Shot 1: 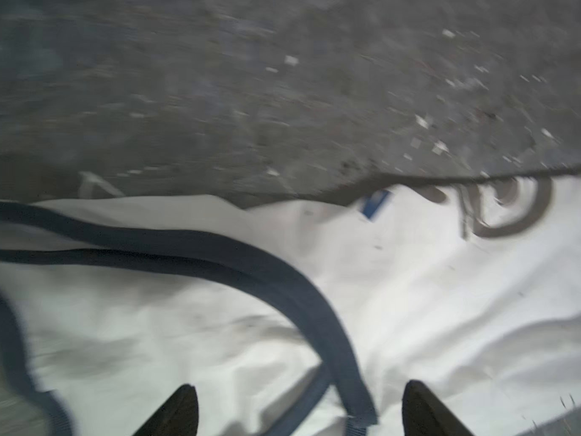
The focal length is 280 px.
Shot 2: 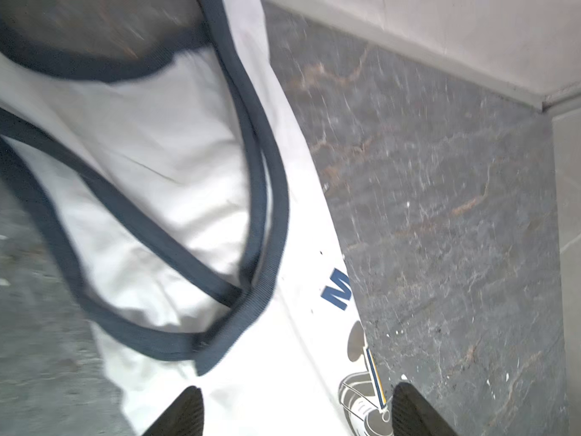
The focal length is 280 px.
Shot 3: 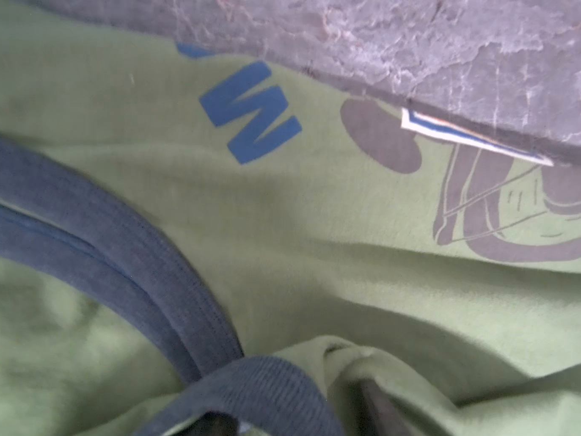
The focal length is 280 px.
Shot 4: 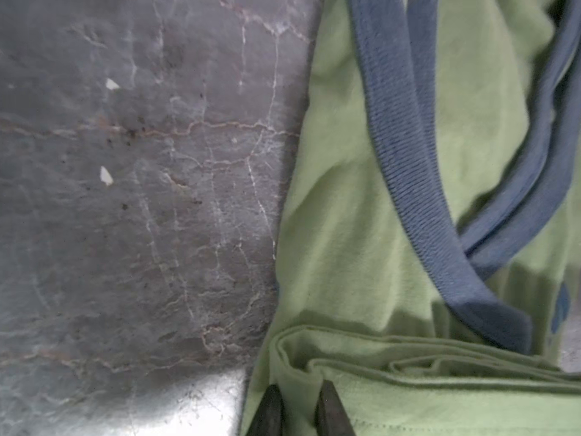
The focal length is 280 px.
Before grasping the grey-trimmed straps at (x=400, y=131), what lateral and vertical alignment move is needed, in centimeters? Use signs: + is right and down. [3.9, -7.6]
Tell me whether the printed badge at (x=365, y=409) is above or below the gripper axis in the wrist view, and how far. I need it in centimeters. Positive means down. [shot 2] 17.5
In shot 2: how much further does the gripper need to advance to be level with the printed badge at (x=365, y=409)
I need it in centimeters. 12.1
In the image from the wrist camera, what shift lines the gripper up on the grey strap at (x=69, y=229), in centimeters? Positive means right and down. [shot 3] [-8.0, -4.8]
